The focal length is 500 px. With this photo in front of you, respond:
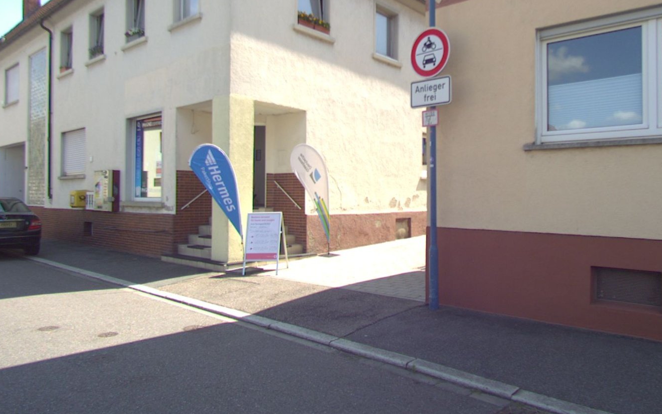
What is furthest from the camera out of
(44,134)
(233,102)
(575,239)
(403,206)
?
(44,134)

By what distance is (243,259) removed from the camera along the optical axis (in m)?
9.80

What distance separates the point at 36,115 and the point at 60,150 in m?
2.95

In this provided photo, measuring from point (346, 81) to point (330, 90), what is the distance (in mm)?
647

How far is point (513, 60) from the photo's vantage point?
5.54 meters

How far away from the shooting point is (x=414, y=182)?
14252 mm

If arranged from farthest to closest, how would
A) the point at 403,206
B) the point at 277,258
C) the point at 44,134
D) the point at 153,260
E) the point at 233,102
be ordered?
the point at 44,134
the point at 403,206
the point at 153,260
the point at 233,102
the point at 277,258

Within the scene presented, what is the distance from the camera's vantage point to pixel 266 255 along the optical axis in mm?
8954

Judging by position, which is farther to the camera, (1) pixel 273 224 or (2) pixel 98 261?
(2) pixel 98 261

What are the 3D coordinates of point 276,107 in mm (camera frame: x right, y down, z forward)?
(-1139, -2080, 10620)

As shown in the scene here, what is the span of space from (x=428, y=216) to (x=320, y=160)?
17.2ft

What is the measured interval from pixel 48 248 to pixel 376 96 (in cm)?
1007

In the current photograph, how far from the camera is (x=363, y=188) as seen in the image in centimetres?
1252

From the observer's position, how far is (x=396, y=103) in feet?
44.4

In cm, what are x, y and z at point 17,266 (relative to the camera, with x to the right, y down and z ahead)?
(-663, 123, 1110)

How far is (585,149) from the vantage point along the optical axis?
4999 millimetres

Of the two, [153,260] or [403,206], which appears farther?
[403,206]

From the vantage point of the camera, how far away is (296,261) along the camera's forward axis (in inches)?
414

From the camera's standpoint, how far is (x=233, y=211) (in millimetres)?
9130

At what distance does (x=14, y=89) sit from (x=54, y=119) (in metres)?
5.33

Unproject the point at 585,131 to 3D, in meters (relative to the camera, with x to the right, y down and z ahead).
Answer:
(2.73, -0.79, 5.13)

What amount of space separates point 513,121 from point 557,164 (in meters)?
0.70

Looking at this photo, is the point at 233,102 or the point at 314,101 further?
the point at 314,101
